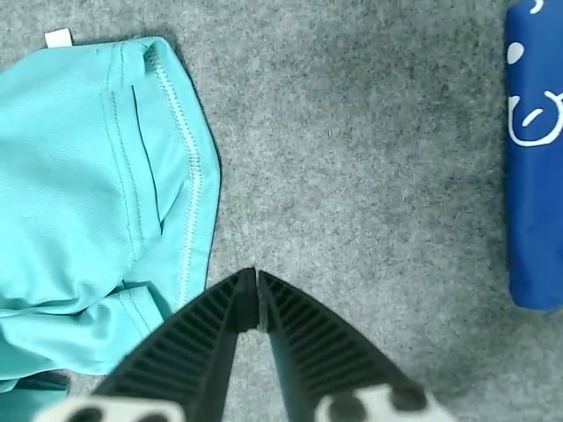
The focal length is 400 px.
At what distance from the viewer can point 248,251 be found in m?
0.225

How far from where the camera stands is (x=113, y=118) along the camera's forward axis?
191 mm

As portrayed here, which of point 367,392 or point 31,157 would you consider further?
point 31,157

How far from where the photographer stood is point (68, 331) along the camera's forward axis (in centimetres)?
20.5

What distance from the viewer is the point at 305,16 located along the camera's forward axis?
0.180 m

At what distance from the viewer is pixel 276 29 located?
0.182 meters

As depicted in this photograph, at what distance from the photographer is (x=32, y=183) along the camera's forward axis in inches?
7.61

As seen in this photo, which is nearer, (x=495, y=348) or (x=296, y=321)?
(x=296, y=321)

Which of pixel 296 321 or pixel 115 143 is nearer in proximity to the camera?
pixel 296 321

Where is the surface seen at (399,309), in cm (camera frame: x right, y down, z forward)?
(7.5, 6.1, 24.0)

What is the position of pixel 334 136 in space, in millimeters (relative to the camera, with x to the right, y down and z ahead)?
(31, -35, 200)

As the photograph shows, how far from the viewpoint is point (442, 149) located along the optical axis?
0.663 feet

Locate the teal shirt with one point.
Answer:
(79,176)

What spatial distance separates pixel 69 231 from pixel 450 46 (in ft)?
0.659

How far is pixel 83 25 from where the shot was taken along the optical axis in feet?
0.598

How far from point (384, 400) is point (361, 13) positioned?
6.37 inches

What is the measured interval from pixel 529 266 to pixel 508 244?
0.048 feet
